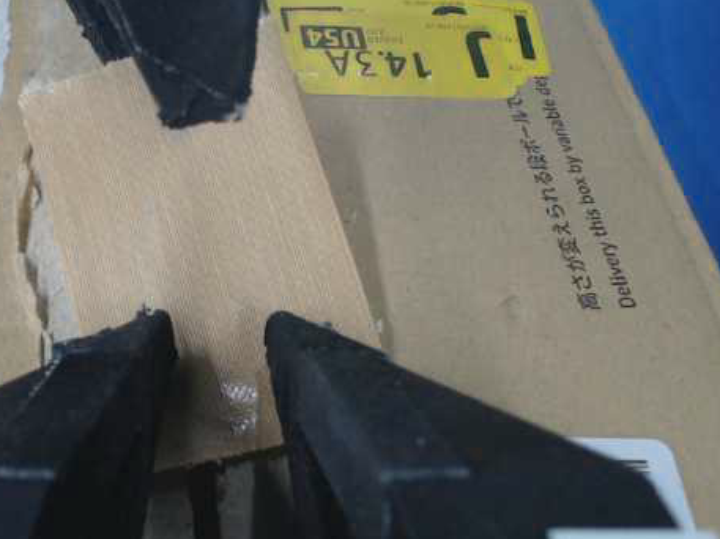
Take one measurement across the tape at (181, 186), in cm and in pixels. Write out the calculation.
True size ≈ 4.9 cm
Edges: (68, 295), (334, 206)
Apparent size = √((334 − 68)² + (295 − 206)²) = 280 px
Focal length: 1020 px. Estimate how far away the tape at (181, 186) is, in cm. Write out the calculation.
Distance from the camera = focal length × true size / apparent size = 1020 × 4.9 / 280 = 17.9 cm
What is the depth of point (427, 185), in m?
0.199
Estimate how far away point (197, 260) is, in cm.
17.6
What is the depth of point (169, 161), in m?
0.177
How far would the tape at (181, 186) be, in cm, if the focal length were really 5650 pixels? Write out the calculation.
Distance from the camera = focal length × true size / apparent size = 5650 × 4.9 / 280 = 98.9 cm
